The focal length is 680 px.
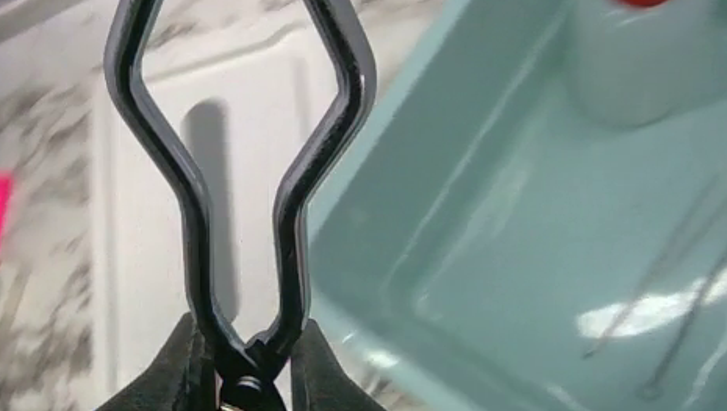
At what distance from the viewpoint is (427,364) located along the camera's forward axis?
0.301 meters

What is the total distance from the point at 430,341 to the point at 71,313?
28.2 cm

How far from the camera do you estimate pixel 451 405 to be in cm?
26.7

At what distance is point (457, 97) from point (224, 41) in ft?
0.757

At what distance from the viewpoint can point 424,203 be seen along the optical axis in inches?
15.28

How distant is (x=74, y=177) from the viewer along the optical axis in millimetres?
535

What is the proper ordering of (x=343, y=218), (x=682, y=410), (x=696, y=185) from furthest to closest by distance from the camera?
(x=696, y=185)
(x=682, y=410)
(x=343, y=218)

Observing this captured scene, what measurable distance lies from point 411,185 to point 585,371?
146 mm

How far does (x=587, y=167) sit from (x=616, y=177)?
17 mm

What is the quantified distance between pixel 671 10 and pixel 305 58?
0.241m

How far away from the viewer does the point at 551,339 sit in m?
0.399

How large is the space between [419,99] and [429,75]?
0.037 feet

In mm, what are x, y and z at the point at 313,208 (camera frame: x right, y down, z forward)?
(-23, 2, 307)

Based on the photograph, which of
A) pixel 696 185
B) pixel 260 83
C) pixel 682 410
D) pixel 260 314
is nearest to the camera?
pixel 682 410

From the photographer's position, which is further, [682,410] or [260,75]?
[260,75]

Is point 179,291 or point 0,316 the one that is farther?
point 0,316

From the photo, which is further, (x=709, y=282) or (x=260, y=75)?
(x=260, y=75)

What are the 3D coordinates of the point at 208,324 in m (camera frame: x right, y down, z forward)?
(-0.029, 0.022, 0.123)

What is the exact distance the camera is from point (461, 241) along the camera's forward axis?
429 mm

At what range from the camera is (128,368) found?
1.511 ft

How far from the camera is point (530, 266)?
16.30 inches

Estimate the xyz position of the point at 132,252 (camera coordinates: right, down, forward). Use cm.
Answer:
(-17.1, 3.4, 48.3)

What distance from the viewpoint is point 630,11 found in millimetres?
326
